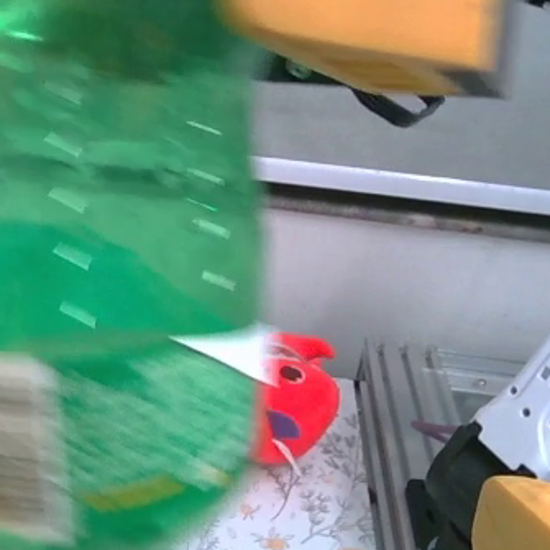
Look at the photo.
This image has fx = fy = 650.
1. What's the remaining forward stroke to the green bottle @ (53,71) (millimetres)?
18 mm
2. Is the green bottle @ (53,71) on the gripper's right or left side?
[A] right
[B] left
[B]
